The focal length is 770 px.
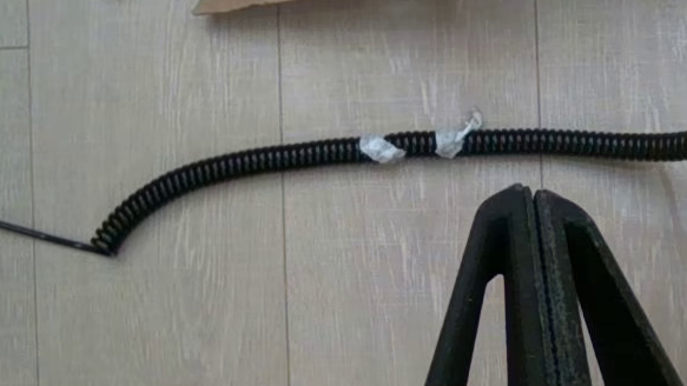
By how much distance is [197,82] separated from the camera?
0.68m

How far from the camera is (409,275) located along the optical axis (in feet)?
2.06

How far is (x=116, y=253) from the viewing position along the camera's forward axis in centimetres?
68.3

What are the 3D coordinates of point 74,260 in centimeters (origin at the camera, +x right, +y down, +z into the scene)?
(-22.5, 6.0, 69.1)

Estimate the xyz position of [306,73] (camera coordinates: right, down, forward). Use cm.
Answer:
(-2.7, -9.8, 65.5)

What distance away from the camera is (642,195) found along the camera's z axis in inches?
23.23

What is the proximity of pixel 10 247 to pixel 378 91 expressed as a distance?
34.6 centimetres

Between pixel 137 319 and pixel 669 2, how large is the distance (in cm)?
51.5

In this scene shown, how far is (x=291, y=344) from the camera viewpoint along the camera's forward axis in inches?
25.46

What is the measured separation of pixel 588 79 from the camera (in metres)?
0.60

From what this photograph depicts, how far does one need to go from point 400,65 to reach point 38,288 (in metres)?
0.36

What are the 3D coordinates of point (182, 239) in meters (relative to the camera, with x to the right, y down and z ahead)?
(-0.132, 0.041, 0.671)

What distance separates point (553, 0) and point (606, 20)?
0.05 metres

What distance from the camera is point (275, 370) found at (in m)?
0.65

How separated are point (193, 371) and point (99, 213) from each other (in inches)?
6.17

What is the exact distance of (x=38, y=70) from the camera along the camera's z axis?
2.314 ft

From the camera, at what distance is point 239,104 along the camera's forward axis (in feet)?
2.19

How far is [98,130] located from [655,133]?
18.14 inches
